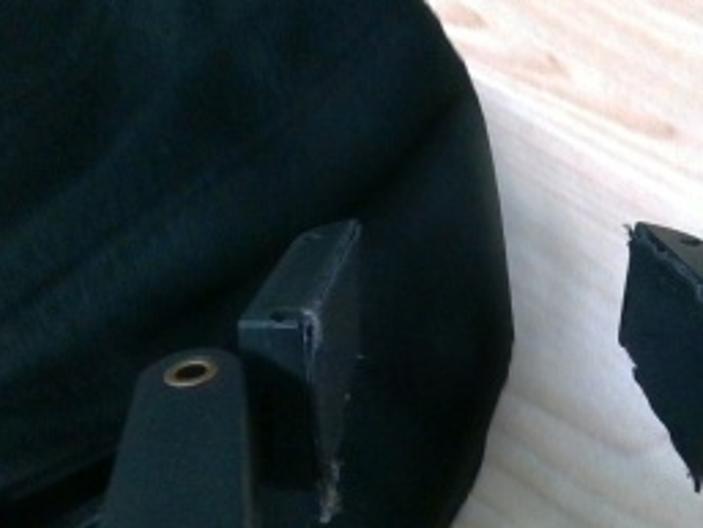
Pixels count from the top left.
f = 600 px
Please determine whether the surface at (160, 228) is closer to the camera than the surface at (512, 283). yes
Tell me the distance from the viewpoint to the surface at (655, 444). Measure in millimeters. 173 mm
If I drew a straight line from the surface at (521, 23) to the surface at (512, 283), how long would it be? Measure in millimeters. 110 mm
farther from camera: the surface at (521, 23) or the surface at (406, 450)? the surface at (521, 23)
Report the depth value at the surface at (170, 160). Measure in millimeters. 159 mm
